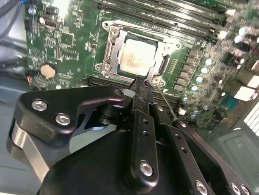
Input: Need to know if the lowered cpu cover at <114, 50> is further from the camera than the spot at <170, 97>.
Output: no
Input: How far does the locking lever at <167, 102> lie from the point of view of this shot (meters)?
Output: 0.246 m
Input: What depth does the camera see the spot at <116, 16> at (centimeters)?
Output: 19.2 cm
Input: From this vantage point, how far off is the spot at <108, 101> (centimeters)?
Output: 10.0 cm
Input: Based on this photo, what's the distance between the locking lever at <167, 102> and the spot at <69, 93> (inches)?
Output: 7.2 in
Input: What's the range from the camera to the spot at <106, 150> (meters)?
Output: 0.070 m
